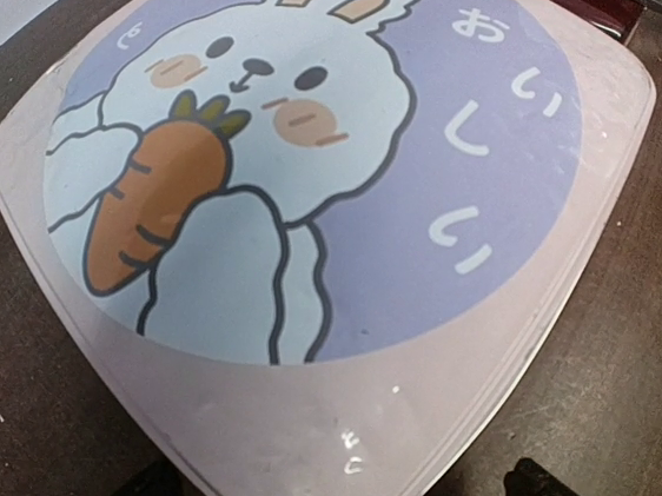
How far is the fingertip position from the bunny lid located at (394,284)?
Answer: approx 5.5 cm
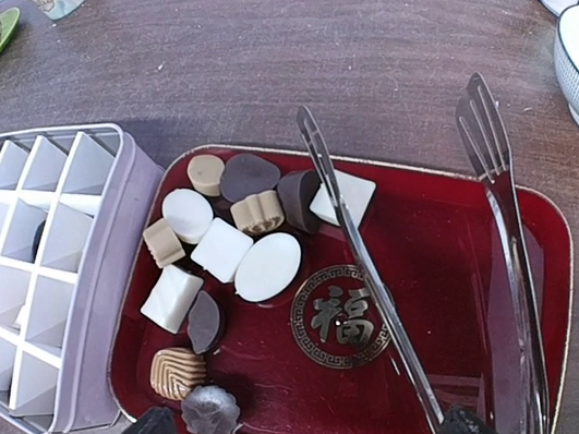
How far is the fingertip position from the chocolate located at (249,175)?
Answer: approx 14.5 cm
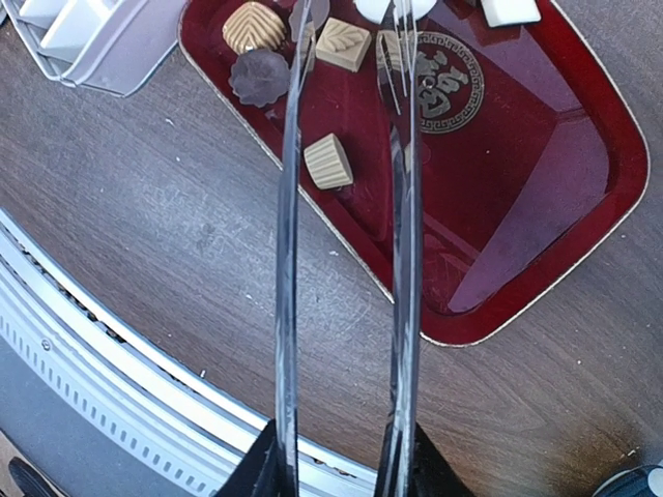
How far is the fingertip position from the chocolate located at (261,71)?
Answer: approx 15.1 cm
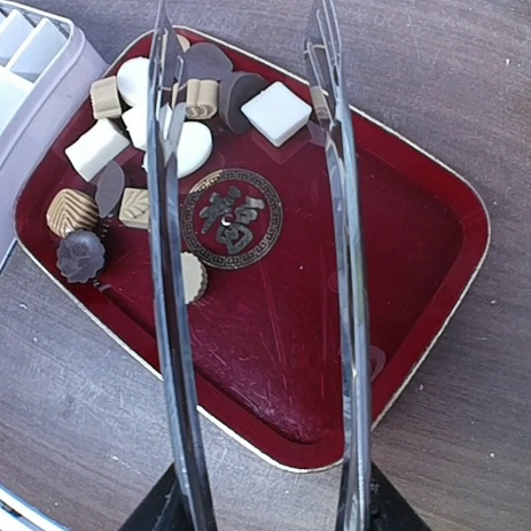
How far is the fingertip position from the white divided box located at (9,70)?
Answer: approx 25.9 cm
